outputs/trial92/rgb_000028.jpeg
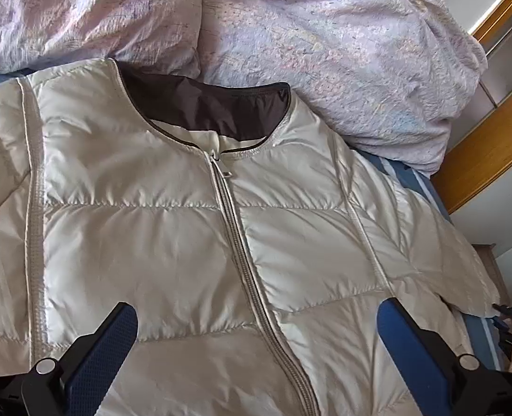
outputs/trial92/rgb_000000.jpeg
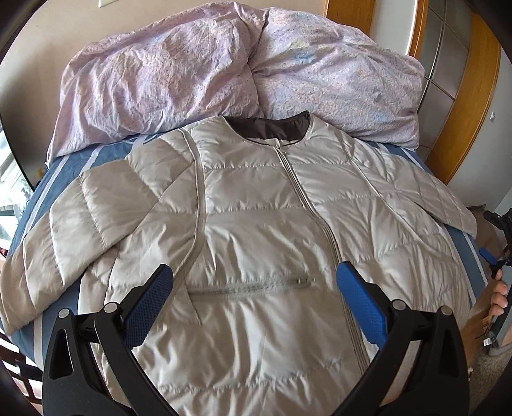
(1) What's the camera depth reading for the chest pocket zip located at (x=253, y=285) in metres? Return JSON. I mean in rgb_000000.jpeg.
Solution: {"value_m": 0.182}
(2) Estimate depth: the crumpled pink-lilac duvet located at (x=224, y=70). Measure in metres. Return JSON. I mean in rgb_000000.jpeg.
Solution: {"value_m": 0.352}
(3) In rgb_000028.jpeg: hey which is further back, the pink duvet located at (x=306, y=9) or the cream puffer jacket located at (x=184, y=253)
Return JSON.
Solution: {"value": "pink duvet"}
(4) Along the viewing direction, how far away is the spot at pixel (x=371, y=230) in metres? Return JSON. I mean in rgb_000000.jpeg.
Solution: {"value_m": 0.244}
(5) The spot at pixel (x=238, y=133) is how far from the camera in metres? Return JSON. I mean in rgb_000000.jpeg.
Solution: {"value_m": 0.378}
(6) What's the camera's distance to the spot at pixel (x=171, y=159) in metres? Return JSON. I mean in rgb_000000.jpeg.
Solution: {"value_m": 0.312}
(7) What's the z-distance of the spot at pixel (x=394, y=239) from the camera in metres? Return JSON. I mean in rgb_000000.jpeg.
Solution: {"value_m": 0.229}
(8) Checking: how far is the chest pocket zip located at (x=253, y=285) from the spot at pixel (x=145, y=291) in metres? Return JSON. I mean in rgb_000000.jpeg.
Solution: {"value_m": 0.121}
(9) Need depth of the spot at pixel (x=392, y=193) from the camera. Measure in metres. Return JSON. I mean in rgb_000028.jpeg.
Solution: {"value_m": 0.381}
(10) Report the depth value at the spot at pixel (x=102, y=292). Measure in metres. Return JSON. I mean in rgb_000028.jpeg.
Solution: {"value_m": 0.144}
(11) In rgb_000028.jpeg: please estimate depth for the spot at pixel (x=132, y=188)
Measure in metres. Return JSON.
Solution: {"value_m": 0.198}
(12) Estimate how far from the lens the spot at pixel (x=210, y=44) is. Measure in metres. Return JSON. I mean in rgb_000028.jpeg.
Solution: {"value_m": 0.298}
